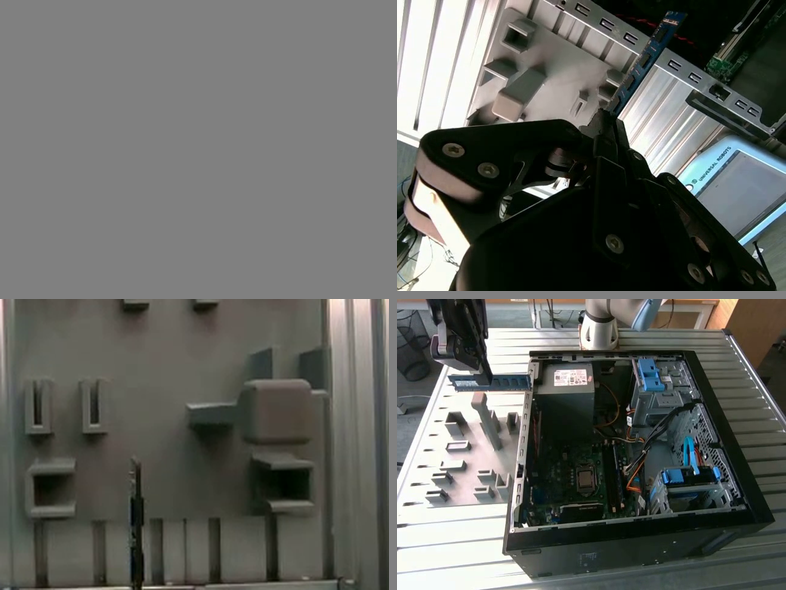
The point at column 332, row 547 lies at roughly 42.7 centimeters from the camera.
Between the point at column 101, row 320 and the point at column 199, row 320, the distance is 6.6 centimeters.
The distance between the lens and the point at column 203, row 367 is 39.9 centimeters.
